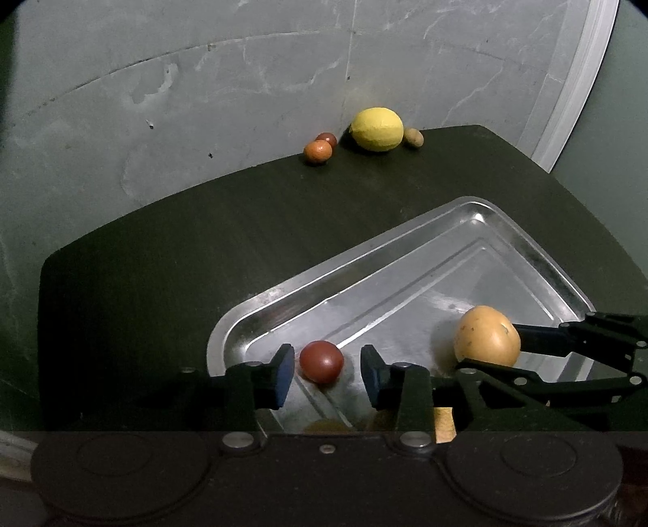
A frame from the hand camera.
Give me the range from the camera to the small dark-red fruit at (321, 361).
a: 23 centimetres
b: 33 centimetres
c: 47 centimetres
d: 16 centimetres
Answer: d
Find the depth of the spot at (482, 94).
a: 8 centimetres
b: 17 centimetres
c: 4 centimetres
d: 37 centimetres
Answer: d
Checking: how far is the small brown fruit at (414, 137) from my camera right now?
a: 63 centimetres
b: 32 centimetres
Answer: b
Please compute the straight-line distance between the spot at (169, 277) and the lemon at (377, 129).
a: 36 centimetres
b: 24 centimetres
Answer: b
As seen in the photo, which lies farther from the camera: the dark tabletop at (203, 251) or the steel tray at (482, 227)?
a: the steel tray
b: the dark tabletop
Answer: a
